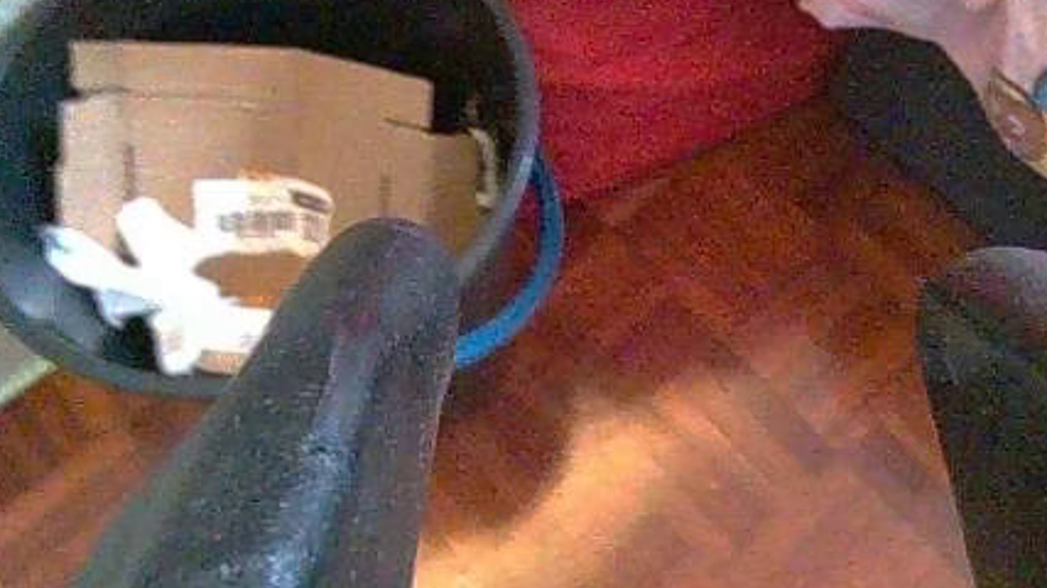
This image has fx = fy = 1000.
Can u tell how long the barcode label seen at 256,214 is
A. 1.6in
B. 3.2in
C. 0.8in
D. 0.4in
B
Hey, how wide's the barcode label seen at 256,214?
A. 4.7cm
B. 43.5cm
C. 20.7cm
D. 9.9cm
A
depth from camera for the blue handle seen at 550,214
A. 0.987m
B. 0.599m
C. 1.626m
B
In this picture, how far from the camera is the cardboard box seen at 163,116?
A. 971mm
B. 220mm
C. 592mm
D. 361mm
C
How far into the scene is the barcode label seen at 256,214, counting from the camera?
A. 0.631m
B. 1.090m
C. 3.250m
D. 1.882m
A
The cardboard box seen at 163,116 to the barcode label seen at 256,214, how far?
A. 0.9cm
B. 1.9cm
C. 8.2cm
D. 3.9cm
C
